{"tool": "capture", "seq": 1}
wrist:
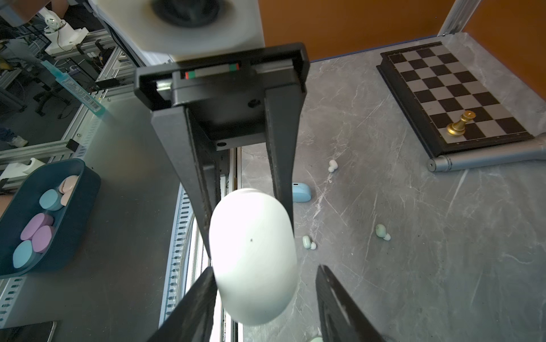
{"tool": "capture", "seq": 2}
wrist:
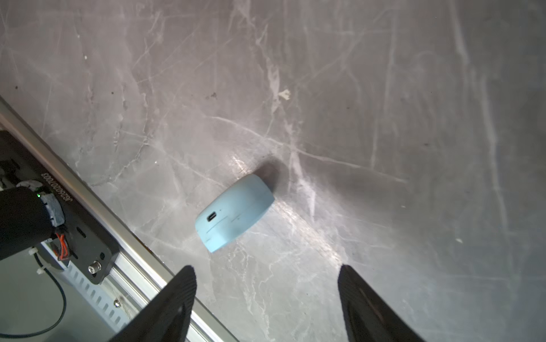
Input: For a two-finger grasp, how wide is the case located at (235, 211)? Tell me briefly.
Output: Roughly 0.026 m.
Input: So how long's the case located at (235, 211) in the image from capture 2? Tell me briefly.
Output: Around 0.054 m long.
